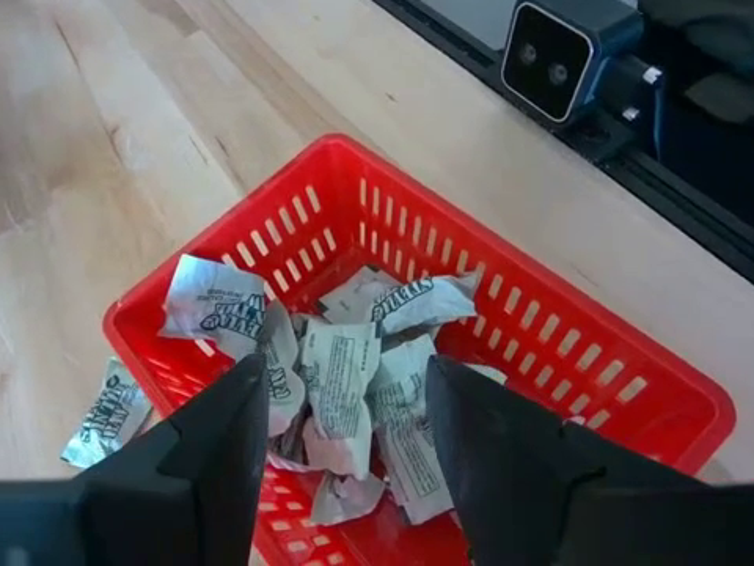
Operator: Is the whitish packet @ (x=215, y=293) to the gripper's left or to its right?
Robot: It's left for the whitish packet @ (x=215, y=293).
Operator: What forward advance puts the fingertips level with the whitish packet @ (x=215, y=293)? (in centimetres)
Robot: I'd say 7.8 centimetres.
